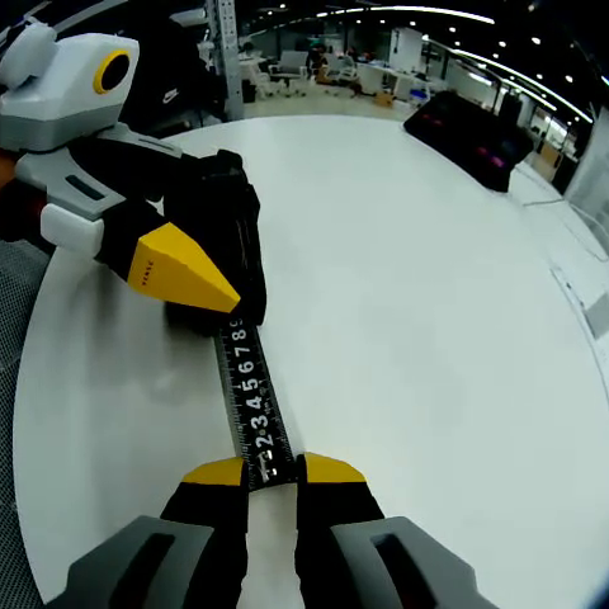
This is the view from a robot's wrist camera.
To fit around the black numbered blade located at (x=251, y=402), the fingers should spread 0.9 inches.
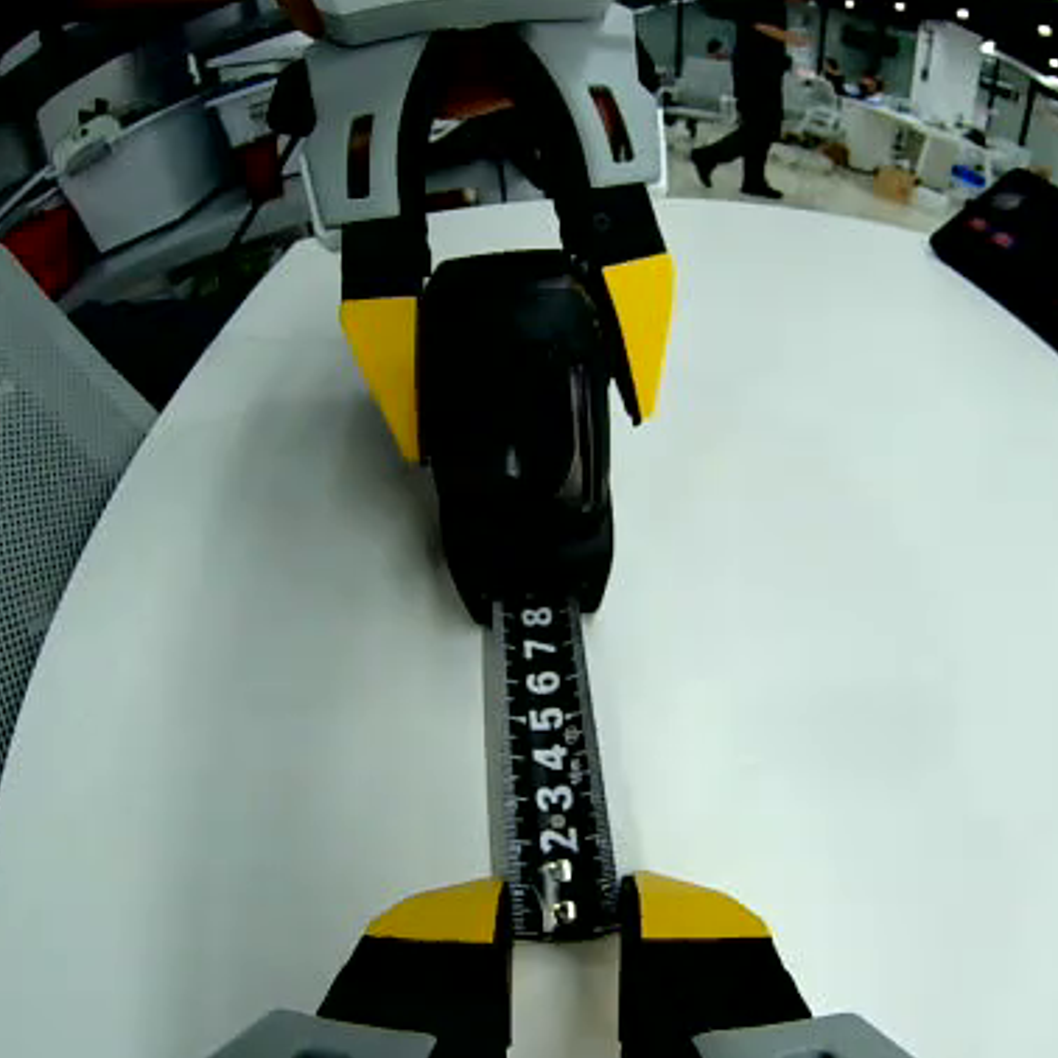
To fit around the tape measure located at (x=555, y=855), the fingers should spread 1.0 inches.
